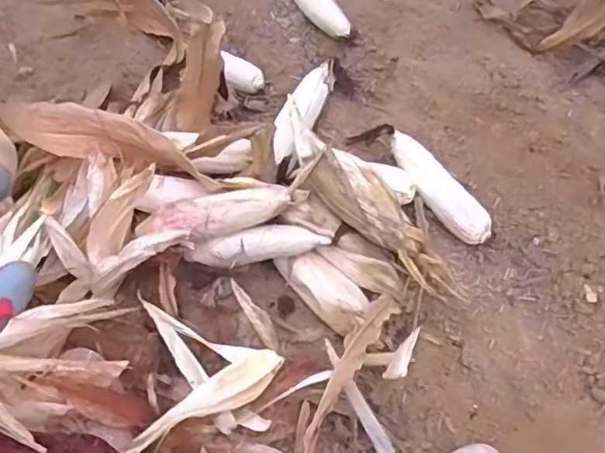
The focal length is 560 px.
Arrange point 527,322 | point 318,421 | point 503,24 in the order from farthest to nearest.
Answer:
point 503,24 > point 527,322 > point 318,421

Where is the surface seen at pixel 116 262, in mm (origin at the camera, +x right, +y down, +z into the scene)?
(-257, 50, 773)

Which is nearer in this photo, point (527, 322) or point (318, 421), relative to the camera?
point (318, 421)

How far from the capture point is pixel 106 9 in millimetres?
1102

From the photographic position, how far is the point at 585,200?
771 millimetres

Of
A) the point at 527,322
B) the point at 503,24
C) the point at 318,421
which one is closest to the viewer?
the point at 318,421

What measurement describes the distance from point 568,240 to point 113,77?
834 mm

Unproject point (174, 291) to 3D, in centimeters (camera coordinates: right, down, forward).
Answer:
(-17.7, 8.9, 77.1)

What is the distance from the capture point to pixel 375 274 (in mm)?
798

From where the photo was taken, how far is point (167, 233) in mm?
737

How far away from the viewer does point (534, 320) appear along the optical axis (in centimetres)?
76.5

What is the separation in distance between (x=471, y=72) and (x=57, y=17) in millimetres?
811

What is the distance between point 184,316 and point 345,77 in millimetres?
480

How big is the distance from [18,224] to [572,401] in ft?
2.381

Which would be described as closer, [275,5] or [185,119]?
[185,119]

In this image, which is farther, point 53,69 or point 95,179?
point 53,69

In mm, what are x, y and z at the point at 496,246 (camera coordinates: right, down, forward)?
(281, 29, 810)

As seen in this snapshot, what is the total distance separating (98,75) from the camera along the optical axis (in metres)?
1.052

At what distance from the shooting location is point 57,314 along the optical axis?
657 millimetres

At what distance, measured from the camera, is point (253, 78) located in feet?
3.249

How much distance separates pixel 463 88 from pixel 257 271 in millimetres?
433

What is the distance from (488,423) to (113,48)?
3.055 feet

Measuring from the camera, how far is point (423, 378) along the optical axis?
777 millimetres
